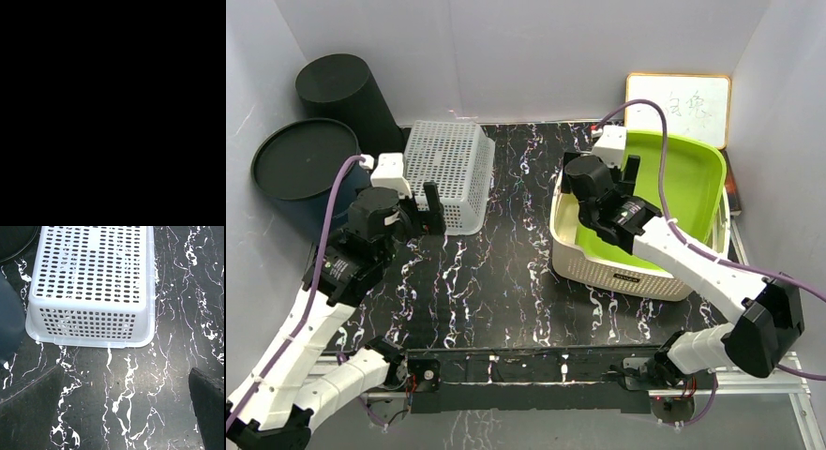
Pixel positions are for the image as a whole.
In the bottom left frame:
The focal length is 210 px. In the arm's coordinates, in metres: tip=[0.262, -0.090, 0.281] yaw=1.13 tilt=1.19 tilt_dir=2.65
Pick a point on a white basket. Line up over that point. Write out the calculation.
White basket: pixel (96, 274)
Spot straight below the gripper: (110, 397)
Error right in the picture ≈ -0.034 m
Error up in the picture ≈ 0.198 m
Picture right, in the arm's axes = (cos(yaw), sin(yaw)) = (cos(1.13), sin(1.13)) = (0.427, 0.904)
Picture up, in the arm's axes = (-sin(yaw), cos(yaw)) = (-0.904, 0.427)
Move = error right × picture right + error up × picture up = -0.034 × (0.427, 0.904) + 0.198 × (-0.904, 0.427) = (-0.194, 0.054) m
Target = tip + move = (0.262, -0.090) + (-0.194, 0.054) = (0.068, -0.036) m
Length of the move = √((-0.194)² + 0.054²) = 0.201 m
Already lined up (within 0.02 m)? 0.201 ≥ 0.02, so no
